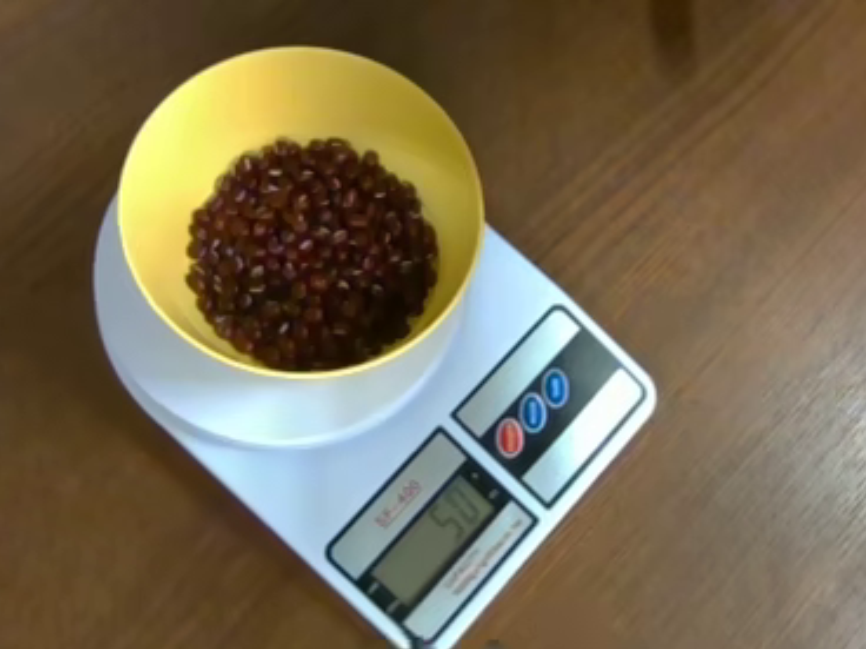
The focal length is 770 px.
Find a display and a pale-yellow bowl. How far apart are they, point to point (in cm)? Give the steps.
Display: at (457, 513), depth ≈ 30.5 cm
Pale-yellow bowl: at (285, 92), depth ≈ 27.9 cm
Gap across the image ≈ 16.9 cm
Depth gap = 30.5 - 27.9 = 2.6 cm
Total distance = √(gap across the image² + depth gap²) = √(16.9² + 2.6²) = 17.1 cm
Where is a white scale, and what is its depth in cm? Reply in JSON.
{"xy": [417, 471], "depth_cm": 30.3}
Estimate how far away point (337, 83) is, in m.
0.278
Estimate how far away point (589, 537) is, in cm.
32.8
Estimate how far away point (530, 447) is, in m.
0.314
